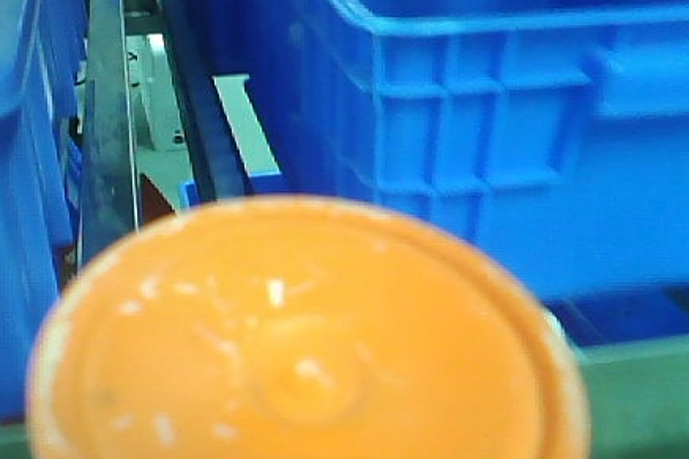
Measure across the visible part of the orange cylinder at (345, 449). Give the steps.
True size ≈ 5.4 cm
Opposite edges: (32, 449), (588, 449)
Apparent size = 588 − 32 = 556 px
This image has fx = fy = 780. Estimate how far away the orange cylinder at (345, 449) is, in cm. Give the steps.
Distance from the camera = focal length × true size ÷ apparent size = 780 × 5.4 ÷ 556 = 7.6 cm
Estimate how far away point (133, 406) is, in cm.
7.8
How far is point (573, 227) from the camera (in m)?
0.412
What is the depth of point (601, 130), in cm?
37.9
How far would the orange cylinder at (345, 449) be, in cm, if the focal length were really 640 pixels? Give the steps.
Distance from the camera = focal length × true size ÷ apparent size = 640 × 5.4 ÷ 556 = 6.2 cm
